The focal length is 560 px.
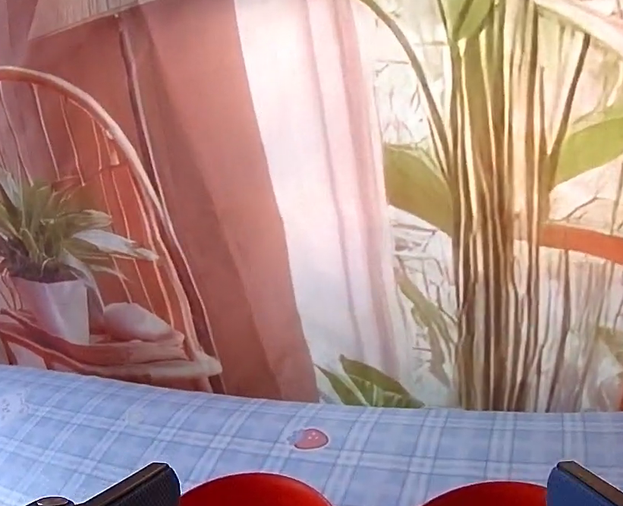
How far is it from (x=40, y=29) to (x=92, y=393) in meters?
0.35

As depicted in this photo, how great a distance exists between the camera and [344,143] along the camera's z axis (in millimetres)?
413

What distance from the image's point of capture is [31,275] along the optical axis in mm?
629

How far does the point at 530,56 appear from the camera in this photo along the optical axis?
32.4 cm

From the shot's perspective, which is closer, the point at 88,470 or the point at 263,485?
the point at 263,485

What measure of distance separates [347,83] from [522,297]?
20.5 centimetres

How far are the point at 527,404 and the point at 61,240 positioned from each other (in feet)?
1.64

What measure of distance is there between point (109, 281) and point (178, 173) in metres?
0.17

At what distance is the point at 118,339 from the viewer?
2.025ft

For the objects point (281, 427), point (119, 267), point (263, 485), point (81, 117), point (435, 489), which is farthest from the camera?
point (119, 267)

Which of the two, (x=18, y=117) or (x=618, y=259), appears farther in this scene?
(x=18, y=117)

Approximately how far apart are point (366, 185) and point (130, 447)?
277 millimetres

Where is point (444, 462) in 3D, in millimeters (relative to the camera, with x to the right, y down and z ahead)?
(87, 138, 351)

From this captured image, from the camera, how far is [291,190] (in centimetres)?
45.1

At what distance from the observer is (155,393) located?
50.1 cm

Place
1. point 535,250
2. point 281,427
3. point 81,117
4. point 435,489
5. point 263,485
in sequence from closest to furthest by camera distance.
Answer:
point 263,485
point 435,489
point 535,250
point 281,427
point 81,117

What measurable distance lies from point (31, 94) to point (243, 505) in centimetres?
43.3

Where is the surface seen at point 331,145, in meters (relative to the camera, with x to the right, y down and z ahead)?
(0.014, -0.080, 0.417)

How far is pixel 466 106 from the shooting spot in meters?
0.36

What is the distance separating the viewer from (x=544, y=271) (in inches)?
15.26

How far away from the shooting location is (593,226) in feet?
1.17

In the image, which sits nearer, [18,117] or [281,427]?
[281,427]

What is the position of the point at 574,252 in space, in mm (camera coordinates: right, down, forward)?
(185, -4, 372)
